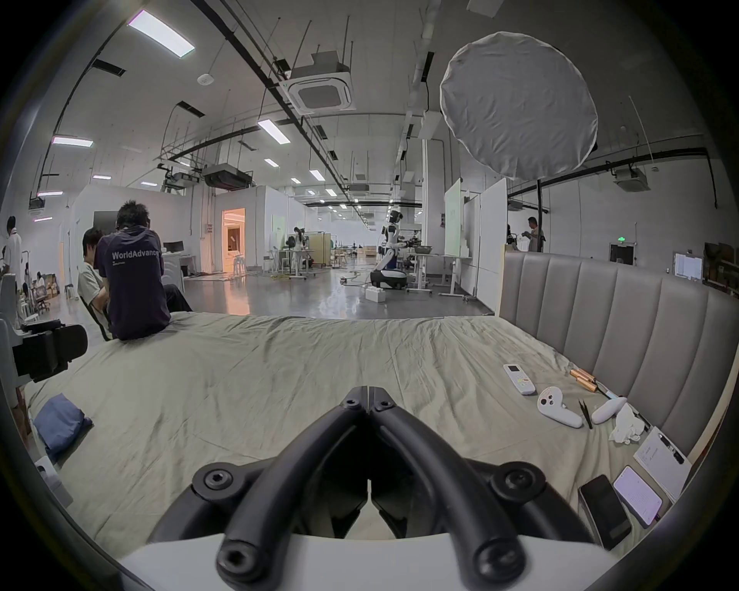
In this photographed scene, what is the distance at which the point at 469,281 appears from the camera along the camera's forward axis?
11.857ft

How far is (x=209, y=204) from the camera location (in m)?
5.69

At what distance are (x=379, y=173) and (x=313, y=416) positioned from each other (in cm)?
789.4

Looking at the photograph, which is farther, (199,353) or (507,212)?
(507,212)

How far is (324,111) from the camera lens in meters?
2.78

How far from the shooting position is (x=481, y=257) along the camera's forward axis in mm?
3075

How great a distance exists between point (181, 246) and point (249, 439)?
25.355ft

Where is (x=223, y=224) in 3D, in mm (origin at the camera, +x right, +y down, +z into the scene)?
(-4941, -2408, 6099)

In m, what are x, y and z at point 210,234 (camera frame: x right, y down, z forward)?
(-5.385, -2.091, 5.934)

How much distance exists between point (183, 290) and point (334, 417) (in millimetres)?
3122

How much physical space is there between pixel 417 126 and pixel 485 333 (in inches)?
254.97

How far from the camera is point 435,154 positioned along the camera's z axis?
5.04 metres

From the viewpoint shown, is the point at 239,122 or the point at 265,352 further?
the point at 239,122

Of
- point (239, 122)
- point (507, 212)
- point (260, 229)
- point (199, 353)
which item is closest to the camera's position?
point (199, 353)

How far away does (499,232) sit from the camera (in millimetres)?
2387

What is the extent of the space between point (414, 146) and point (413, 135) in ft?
1.12

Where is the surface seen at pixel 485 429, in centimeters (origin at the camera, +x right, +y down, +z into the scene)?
(23.1, 26.7, 34.6)

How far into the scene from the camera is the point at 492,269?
2647mm

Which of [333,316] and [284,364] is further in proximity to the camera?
[333,316]

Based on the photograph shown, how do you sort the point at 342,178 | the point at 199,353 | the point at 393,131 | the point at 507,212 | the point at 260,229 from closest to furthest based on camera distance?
the point at 199,353 < the point at 507,212 < the point at 393,131 < the point at 260,229 < the point at 342,178

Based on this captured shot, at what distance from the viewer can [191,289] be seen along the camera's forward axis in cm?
419.3

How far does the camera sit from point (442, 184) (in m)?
5.18

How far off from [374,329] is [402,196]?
6.75 metres
